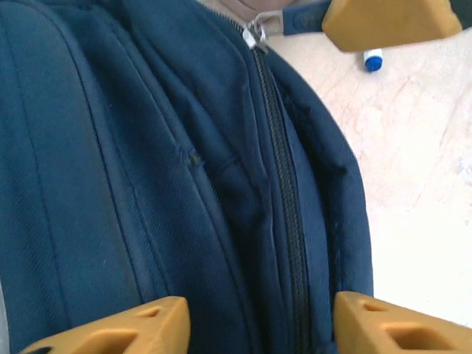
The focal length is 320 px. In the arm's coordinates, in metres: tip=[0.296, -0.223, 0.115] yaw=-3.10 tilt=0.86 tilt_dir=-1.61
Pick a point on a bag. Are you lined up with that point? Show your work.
Bag: pixel (175, 165)
Where the gripper would land if lowered straight down: (256, 308)
Offset right in the image ≈ -0.029 m
Offset up in the image ≈ 0.046 m
Image right, in the arm's axes = (cos(yaw), sin(yaw)) = (cos(-3.10), sin(-3.10)) = (-0.999, -0.042)
Image up, in the arm's axes = (-sin(yaw), cos(yaw)) = (0.042, -0.999)
Move = offset right × image right + offset up × image up = -0.029 × (-0.999, -0.042) + 0.046 × (0.042, -0.999) = (0.031, -0.045) m
New position = tip + move = (0.296, -0.223) + (0.031, -0.045) = (0.327, -0.268) m
Length of the move = √(0.031² + (-0.045)²) = 0.055 m
Lined up (within 0.02 m)? 0.055 ≥ 0.02, so no
